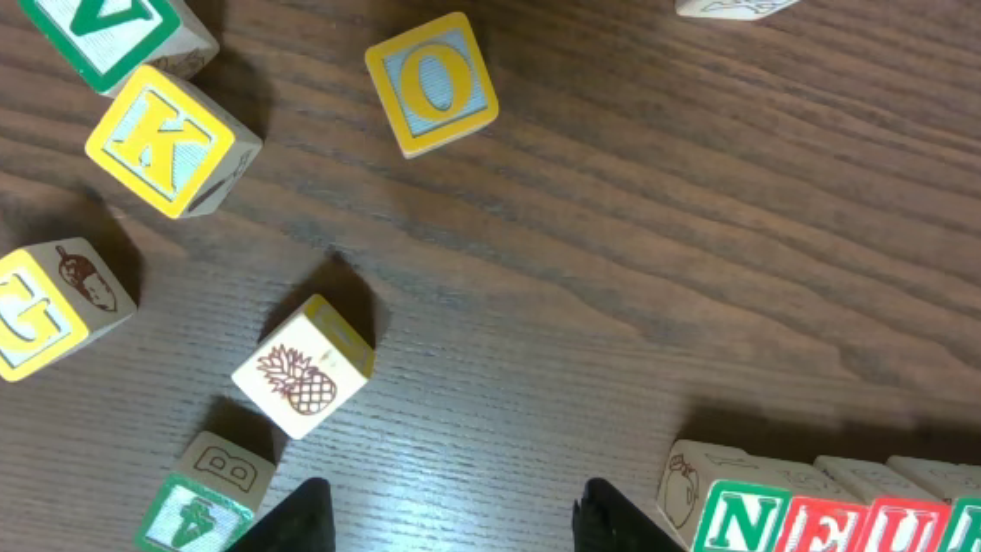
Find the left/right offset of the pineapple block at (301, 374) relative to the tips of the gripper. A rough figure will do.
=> 4 cm to the left
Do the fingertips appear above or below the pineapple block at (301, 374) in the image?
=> below
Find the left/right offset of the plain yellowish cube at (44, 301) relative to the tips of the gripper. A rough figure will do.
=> 11 cm to the left
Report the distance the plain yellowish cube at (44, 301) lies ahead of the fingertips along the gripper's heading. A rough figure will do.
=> around 7 cm
